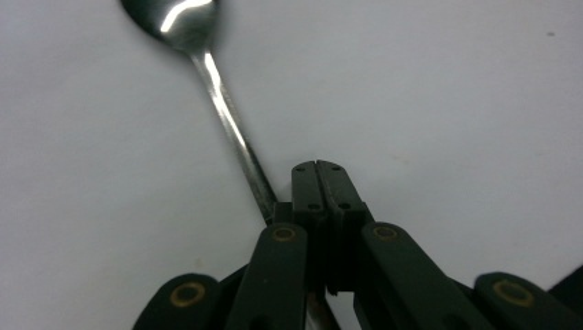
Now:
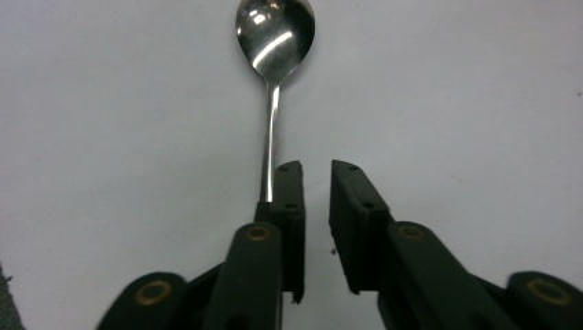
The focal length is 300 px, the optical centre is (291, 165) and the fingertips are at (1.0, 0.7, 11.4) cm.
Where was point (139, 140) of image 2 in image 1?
out of view
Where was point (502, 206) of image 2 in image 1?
[464, 187]
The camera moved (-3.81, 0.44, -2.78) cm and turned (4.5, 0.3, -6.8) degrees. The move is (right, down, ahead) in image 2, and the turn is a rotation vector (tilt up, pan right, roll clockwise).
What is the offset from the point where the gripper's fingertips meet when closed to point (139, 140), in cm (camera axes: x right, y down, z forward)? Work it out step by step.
In image 1: out of view, so can't triangulate
Depth by eye: about 13.2 cm
Right of the camera = (x - centre x) * depth / focal length = (139 - 291) * 13.2 / 300 = -6.7 cm
Down from the camera = (y - centre y) * depth / focal length = (140 - 165) * 13.2 / 300 = -1.1 cm
Offset = (right, down, depth) - fingertips = (-6.7, -1.1, 13.2) - (1.0, 0.7, 11.4) = (-7.7, -1.8, 1.8) cm
Is that point where the fingertips would close? no
